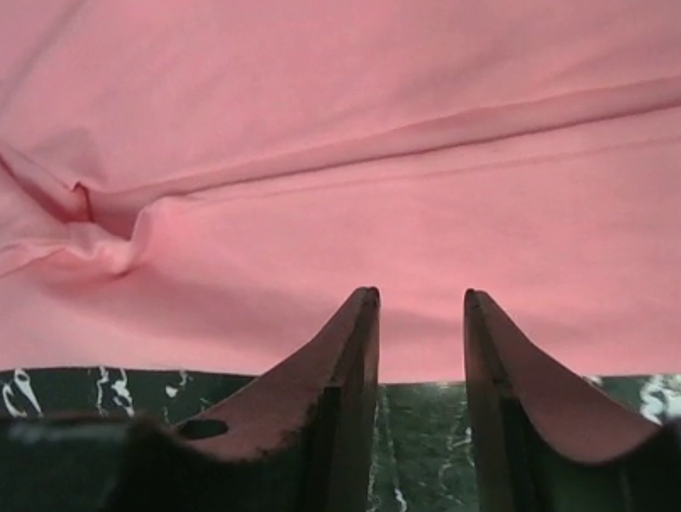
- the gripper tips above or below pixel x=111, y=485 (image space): above
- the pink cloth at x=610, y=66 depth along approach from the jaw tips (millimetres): 95
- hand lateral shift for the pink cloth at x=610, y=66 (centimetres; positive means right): 6.2
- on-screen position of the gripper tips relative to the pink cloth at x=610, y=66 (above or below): below
